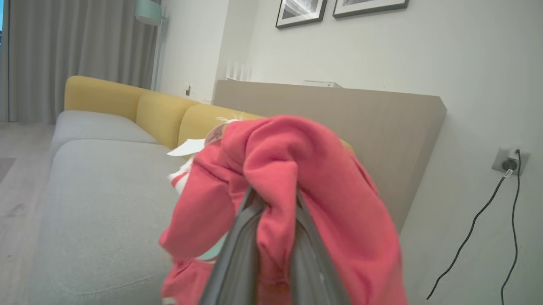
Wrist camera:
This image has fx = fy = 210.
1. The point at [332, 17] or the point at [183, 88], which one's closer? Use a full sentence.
Between the point at [183, 88] and the point at [332, 17], the lens is nearest to the point at [332, 17].
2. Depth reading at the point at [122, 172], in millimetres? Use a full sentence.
The z-distance from the camera to the point at [122, 172] is 743 mm.
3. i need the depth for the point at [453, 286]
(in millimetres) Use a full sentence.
Along the camera's viewing axis, the point at [453, 286] is 818 mm out.
